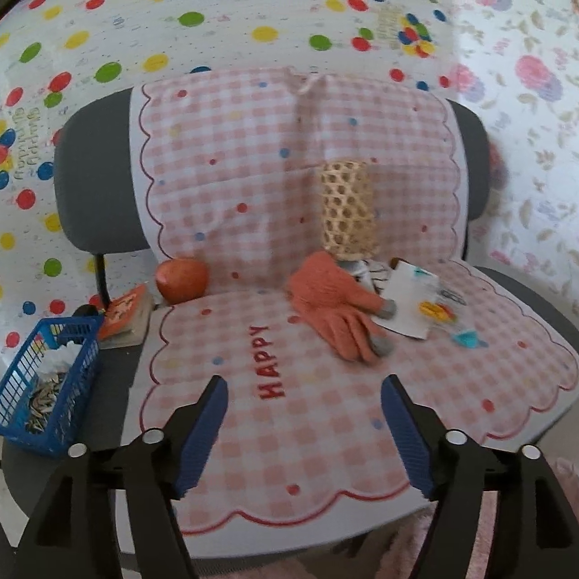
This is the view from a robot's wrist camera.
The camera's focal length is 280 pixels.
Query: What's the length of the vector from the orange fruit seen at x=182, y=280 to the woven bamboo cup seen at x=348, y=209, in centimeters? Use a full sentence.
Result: The distance separating the orange fruit seen at x=182, y=280 and the woven bamboo cup seen at x=348, y=209 is roughly 24.9 cm.
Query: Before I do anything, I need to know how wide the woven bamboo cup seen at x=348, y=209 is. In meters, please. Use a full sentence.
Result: The woven bamboo cup seen at x=348, y=209 measures 0.074 m across.
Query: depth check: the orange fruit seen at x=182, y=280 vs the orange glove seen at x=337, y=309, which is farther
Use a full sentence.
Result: Of the pair the orange fruit seen at x=182, y=280 and the orange glove seen at x=337, y=309, the one farther out is the orange fruit.
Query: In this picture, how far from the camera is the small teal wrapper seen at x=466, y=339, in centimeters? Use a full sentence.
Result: From the viewpoint of this photo, the small teal wrapper seen at x=466, y=339 is 30.5 cm away.
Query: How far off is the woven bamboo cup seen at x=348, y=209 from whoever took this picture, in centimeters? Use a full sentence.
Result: The woven bamboo cup seen at x=348, y=209 appears at a camera distance of 34.9 cm.
